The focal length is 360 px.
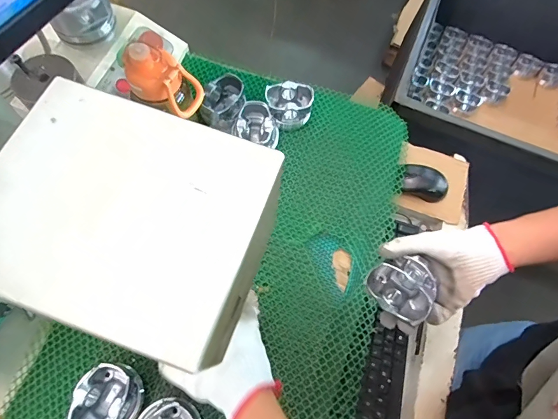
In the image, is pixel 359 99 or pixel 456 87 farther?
pixel 359 99

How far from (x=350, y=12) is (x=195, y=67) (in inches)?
54.86

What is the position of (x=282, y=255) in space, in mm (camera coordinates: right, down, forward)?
(5, 69, 542)

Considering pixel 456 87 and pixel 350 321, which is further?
pixel 456 87

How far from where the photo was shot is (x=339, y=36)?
5.675ft

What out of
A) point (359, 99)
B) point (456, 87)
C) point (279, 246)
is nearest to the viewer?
point (279, 246)

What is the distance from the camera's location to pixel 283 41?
1734mm

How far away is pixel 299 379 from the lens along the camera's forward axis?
18.98 inches

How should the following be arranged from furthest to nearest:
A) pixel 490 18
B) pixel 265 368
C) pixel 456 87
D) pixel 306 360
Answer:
pixel 490 18 → pixel 456 87 → pixel 306 360 → pixel 265 368

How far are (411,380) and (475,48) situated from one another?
3.684ft

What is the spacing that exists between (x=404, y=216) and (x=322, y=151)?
20.5 centimetres

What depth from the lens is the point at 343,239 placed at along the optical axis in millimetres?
565

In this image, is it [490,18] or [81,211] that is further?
[490,18]

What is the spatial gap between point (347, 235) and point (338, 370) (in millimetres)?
196

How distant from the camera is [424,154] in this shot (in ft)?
2.288

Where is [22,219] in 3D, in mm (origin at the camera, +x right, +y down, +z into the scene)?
(-103, 4, 146)

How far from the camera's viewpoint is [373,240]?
0.574 metres

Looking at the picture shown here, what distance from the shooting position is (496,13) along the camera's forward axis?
1296 mm

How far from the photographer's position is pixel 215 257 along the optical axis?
15.1cm

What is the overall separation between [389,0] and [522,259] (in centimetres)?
177.4

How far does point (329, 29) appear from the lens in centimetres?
174.0

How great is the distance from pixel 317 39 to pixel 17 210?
178.9cm

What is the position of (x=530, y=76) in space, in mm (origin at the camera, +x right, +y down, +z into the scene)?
(839, -443, 1208)
